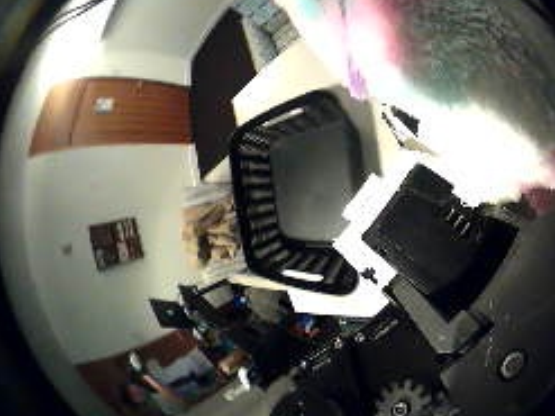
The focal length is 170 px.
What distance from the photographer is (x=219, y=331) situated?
2.776 ft

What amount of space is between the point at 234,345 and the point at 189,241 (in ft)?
2.078

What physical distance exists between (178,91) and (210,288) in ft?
10.649

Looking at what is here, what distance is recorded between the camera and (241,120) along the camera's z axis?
558 mm

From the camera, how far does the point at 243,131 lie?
38.3cm

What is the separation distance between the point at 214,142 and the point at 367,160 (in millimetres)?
2266

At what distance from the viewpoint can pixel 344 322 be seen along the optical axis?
476 mm

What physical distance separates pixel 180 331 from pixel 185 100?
143.10 inches

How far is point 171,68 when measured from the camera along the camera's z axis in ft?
7.609

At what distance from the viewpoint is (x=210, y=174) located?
3.730 feet

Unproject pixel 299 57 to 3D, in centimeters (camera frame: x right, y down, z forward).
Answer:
(4.8, -42.4, 36.8)

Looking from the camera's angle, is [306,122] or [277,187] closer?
[306,122]

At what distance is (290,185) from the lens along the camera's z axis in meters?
0.455

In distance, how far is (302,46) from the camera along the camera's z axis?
1.166ft

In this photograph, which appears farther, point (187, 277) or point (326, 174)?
point (187, 277)

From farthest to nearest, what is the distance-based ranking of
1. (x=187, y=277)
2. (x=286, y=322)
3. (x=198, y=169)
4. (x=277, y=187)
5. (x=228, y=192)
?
(x=198, y=169) > (x=187, y=277) > (x=228, y=192) > (x=286, y=322) > (x=277, y=187)

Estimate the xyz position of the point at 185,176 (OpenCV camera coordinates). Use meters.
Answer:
(-1.441, -0.469, 2.469)

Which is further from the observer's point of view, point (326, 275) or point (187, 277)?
point (187, 277)

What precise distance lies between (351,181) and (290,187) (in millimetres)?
243

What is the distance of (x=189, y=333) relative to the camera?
6.064ft

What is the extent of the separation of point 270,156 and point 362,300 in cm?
47.2

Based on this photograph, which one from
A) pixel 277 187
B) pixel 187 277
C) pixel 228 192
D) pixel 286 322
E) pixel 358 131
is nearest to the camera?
pixel 358 131

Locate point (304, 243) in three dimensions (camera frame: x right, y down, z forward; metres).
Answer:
(0.073, 0.100, 0.458)
